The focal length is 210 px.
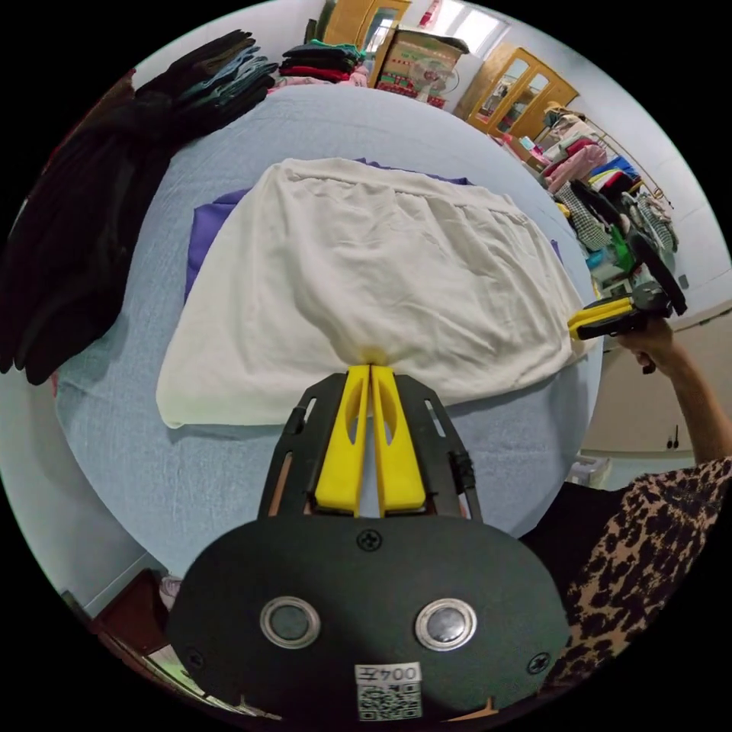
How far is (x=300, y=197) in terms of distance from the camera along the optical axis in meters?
0.172

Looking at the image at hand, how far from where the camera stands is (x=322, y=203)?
0.585ft

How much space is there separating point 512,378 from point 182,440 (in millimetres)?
311

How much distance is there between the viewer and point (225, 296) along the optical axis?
143 mm

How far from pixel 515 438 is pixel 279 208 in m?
0.349

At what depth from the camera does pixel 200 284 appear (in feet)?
0.444

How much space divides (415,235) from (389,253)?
1.84 inches

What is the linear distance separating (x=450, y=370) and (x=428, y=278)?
85 mm

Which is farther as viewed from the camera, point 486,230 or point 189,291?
point 486,230

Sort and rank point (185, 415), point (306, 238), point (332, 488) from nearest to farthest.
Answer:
point (332, 488)
point (185, 415)
point (306, 238)

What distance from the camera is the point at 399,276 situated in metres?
0.174

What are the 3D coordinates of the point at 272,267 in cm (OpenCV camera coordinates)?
(-8.1, -8.9, 15.8)

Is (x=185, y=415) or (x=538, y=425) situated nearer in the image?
(x=185, y=415)

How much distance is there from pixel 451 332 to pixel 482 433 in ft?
0.351

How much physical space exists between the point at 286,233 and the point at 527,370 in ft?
0.921

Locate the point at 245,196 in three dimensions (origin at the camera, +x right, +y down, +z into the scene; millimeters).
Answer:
(-127, -182, 154)

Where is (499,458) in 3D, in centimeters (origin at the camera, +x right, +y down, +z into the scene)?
(14.1, 9.2, 19.6)

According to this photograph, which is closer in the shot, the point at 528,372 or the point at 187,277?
the point at 187,277

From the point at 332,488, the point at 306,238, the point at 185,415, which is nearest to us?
the point at 332,488

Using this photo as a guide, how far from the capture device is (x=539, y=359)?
20.8cm

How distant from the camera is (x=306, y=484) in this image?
6.4cm

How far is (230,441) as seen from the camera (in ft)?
0.469

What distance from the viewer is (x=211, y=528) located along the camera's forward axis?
0.123 metres
